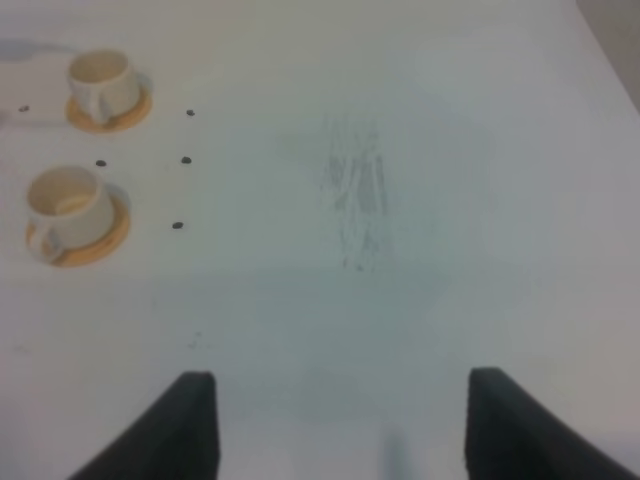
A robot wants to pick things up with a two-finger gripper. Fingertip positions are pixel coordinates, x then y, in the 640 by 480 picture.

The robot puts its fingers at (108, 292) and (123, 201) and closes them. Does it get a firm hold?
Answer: No

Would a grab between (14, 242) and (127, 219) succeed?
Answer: Yes

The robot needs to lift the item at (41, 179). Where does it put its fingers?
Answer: [[14, 224], [132, 214]]

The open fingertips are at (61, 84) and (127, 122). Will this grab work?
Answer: Yes

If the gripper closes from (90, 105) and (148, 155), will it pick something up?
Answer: No

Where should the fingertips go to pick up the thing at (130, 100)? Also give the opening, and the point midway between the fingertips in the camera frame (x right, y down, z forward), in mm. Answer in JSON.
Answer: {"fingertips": [[62, 105], [151, 84]], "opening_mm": 78, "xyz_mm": [-185, -132, 537]}

